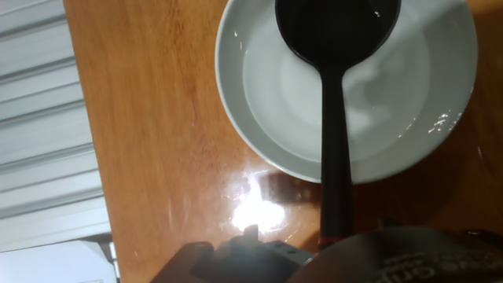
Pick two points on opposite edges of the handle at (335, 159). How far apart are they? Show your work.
Actual span ≈ 1.8 cm
Edge pixels: (322, 159), (349, 159)
Apparent span = 349 - 322 = 27 px
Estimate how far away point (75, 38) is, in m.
0.359
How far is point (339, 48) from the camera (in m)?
0.293
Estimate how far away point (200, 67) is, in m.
0.343
